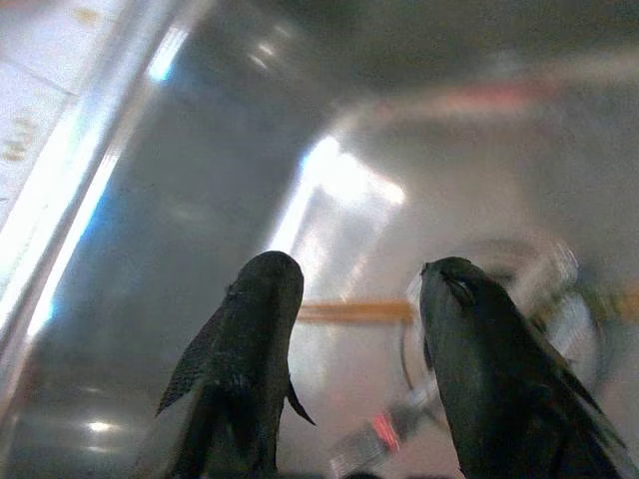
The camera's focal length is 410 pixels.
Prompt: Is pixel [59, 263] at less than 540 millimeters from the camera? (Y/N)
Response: Y.

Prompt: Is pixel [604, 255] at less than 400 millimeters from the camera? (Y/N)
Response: Y.

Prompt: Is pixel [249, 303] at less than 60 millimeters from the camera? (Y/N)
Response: N.

